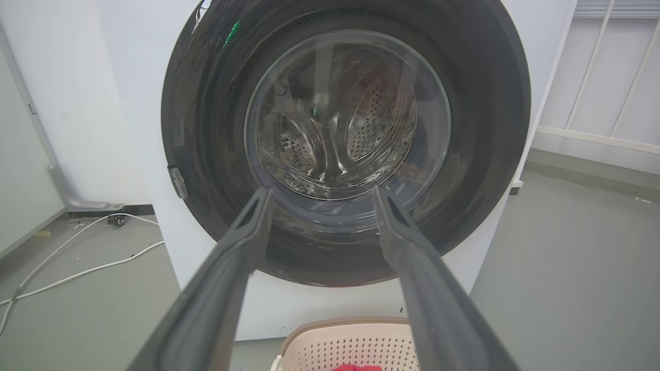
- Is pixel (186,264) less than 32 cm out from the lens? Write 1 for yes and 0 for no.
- 0
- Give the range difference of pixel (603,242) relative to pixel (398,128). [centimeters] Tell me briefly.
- The range offset of pixel (603,242) beyond pixel (398,128) is 47.6 cm.
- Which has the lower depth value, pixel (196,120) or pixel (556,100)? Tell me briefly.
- Of pixel (556,100) and pixel (196,120), the one nearer the lens is pixel (196,120).
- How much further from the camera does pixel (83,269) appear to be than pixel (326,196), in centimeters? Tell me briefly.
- In this image, pixel (83,269) is behind pixel (326,196) by roughly 33.3 cm.
